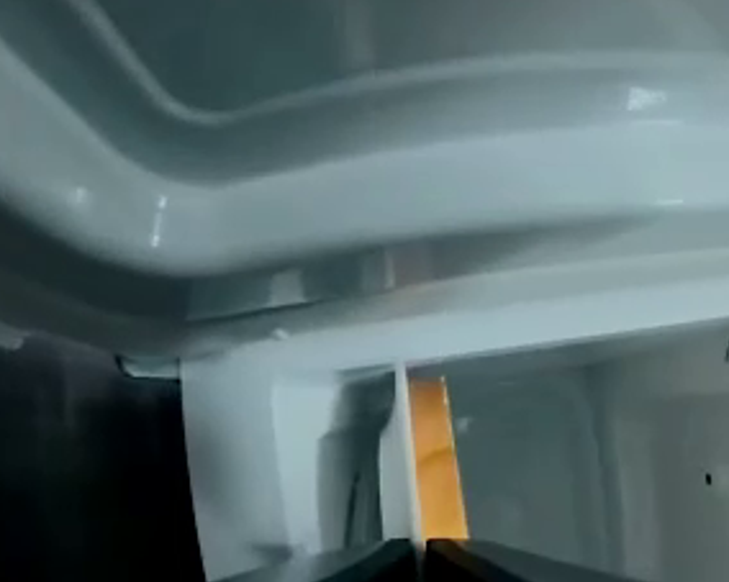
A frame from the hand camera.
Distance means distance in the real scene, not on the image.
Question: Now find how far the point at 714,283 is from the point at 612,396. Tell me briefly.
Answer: They're about 8.7 in apart.

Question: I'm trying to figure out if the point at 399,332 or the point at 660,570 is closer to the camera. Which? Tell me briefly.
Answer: That would be the point at 399,332.

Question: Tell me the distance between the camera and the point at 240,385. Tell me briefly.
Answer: Roughly 3.7 in from the viewpoint.

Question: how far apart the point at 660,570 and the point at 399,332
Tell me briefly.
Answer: ~11.4 in

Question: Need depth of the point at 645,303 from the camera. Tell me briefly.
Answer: About 3.4 in.

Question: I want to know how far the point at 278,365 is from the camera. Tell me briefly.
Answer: I'd estimate 4.1 in.

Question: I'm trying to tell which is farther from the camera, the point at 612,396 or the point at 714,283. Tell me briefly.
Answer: The point at 612,396 is further.

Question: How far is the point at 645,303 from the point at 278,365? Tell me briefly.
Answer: The distance is about 3.9 in.

